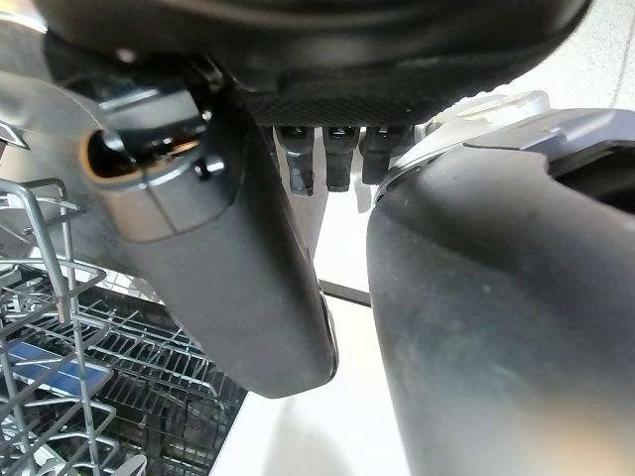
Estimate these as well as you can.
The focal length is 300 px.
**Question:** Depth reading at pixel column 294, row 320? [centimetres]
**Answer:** 6.8 centimeters

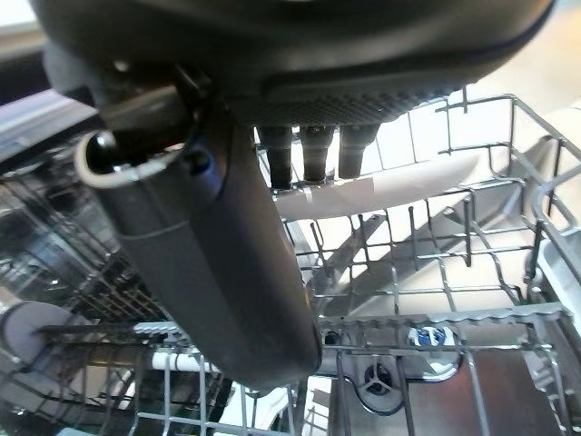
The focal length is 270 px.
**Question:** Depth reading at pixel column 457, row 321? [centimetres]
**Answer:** 14.9 centimeters

